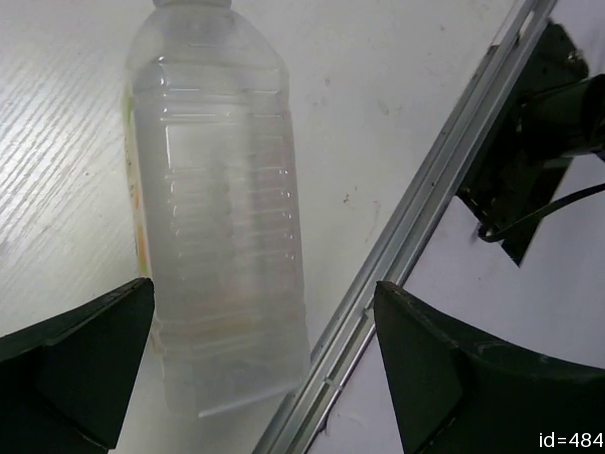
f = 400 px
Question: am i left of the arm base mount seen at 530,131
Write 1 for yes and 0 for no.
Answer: 1

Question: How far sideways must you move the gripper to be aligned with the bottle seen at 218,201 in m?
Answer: left 0.021

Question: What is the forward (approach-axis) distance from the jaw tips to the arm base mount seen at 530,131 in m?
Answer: 0.220

